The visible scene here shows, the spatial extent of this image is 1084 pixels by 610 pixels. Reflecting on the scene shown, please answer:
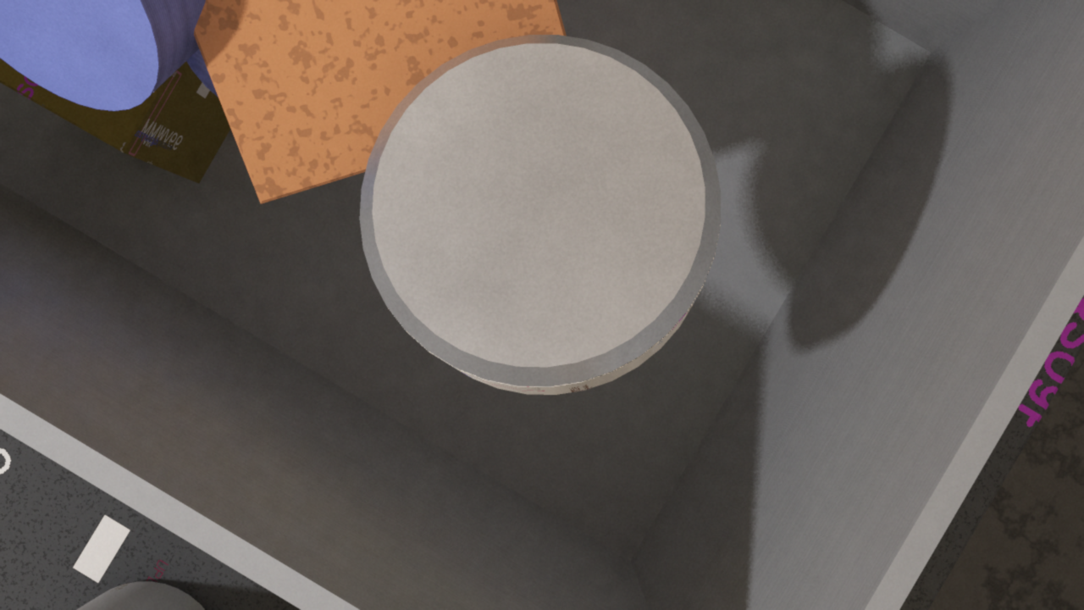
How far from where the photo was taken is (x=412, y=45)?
25.8cm

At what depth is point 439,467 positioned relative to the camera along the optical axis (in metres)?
0.364

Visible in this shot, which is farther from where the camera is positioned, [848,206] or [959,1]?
[848,206]

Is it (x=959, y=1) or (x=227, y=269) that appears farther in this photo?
(x=227, y=269)

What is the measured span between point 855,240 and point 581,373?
17.5 cm

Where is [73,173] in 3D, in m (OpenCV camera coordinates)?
(-0.197, -0.055, 0.408)

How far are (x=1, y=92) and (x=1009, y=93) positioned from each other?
38.7 cm

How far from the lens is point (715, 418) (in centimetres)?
40.5

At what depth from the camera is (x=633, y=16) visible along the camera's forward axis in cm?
40.9

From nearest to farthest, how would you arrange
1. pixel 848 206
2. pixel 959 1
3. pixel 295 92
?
pixel 295 92 < pixel 959 1 < pixel 848 206

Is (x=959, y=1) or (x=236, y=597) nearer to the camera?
(x=959, y=1)

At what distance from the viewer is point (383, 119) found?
0.263m

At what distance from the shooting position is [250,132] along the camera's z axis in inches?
10.27

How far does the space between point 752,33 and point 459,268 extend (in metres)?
0.241

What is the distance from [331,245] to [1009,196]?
0.265m

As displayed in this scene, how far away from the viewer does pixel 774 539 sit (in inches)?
10.16

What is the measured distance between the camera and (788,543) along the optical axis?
9.73 inches

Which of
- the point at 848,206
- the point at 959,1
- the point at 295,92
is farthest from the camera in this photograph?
the point at 848,206

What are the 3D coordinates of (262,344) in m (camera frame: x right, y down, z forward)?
(-0.115, 0.016, 0.398)

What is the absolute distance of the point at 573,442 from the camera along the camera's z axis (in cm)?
40.6

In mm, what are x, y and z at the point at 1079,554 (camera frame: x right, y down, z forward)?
(630, 292, 1136)

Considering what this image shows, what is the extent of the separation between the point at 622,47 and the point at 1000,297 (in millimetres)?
235

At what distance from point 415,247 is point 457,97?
0.037 metres
